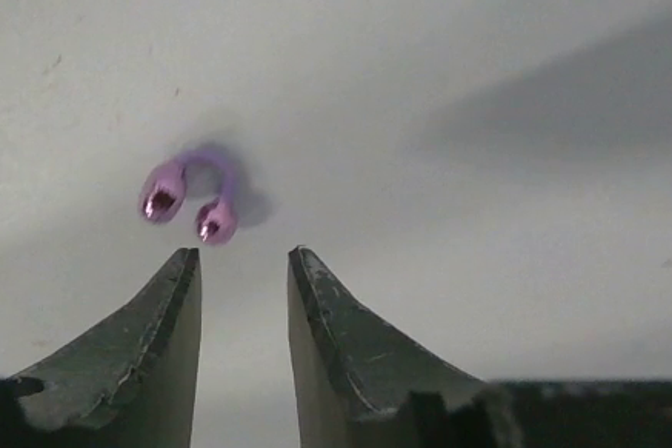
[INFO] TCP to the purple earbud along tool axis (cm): 4
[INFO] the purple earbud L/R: left
